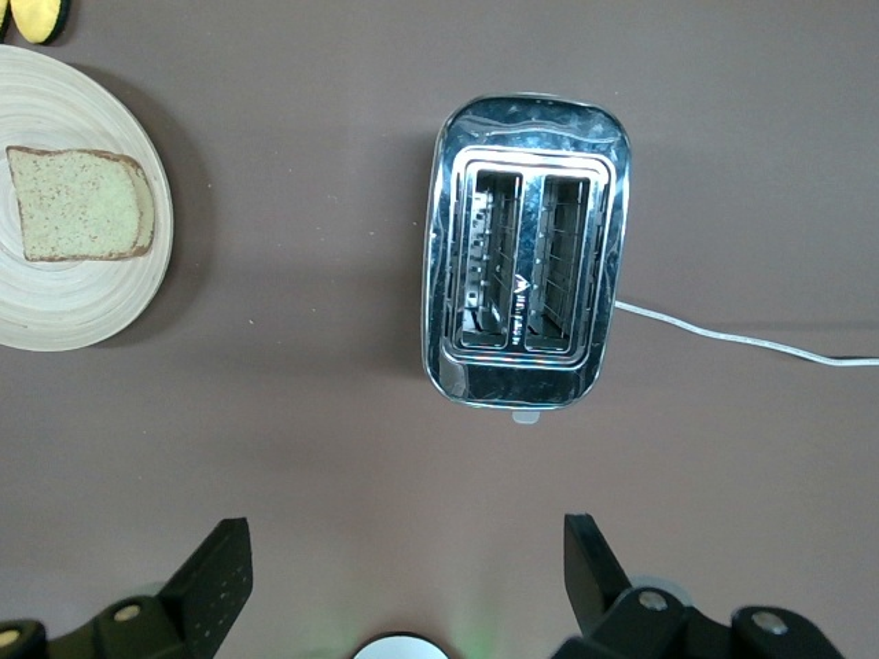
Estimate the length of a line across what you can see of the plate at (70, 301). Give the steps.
Real size ≈ 27.5 cm
Opposite edges: (87, 76), (87, 345)
Size in pixels = 345 − 76 = 269 px
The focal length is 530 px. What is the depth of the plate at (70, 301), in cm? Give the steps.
Depth = focal length × real size ÷ size in pixels = 530 × 27.5 ÷ 269 = 54.2 cm
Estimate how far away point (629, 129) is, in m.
0.56
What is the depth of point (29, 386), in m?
0.62
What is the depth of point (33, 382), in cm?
62.2
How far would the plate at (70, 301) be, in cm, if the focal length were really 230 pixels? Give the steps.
Depth = focal length × real size ÷ size in pixels = 230 × 27.5 ÷ 269 = 23.5 cm
